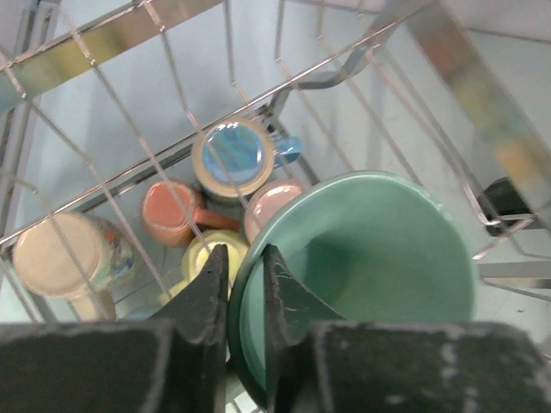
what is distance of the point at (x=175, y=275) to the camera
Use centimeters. The point at (x=175, y=275) sits about 45.9 centimeters away.
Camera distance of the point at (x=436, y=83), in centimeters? About 61.0 centimeters.
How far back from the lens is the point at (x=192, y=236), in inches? The depth is 15.4 inches.
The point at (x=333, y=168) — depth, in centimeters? Roughly 56.2 centimeters from the viewpoint.
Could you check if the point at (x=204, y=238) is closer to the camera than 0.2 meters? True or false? False
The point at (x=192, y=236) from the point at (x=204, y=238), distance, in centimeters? It comes to 3.6 centimeters.
